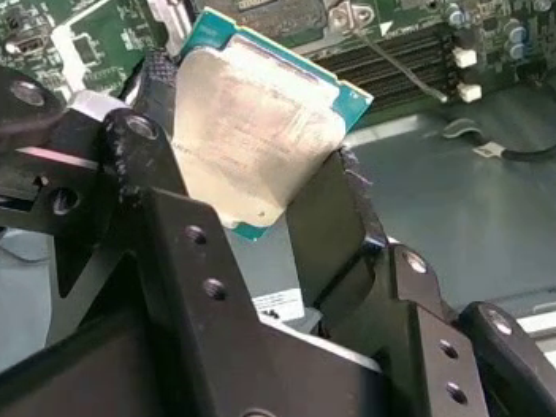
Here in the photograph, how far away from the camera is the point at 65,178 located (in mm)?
103

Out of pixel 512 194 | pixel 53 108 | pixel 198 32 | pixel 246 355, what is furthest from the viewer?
pixel 512 194

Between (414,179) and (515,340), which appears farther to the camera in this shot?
(414,179)

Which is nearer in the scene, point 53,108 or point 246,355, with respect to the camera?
point 246,355

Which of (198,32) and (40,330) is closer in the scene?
(198,32)

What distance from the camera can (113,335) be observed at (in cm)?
7.3

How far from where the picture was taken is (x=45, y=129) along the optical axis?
0.319 feet

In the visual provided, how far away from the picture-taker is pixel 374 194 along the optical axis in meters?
0.310

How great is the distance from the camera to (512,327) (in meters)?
0.119

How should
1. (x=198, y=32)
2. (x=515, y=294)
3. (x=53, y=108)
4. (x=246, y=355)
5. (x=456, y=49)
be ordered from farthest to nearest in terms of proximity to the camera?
(x=456, y=49) > (x=515, y=294) > (x=198, y=32) > (x=53, y=108) > (x=246, y=355)

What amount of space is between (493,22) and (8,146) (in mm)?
276

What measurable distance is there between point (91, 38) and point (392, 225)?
6.66 inches

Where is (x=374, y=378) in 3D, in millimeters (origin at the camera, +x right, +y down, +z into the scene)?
(14, 24, 94)

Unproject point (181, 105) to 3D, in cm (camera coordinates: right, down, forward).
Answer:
(-2.2, -2.3, 14.1)

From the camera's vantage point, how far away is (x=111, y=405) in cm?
6.5

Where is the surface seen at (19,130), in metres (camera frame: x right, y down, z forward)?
(-0.039, -0.012, 0.092)

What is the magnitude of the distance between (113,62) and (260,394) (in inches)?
10.57

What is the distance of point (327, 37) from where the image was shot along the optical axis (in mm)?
307

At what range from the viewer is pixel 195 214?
3.60 inches

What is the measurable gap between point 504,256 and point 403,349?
0.177 m

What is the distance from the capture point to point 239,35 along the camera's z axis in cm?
13.4

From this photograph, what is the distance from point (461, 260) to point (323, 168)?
0.130 m
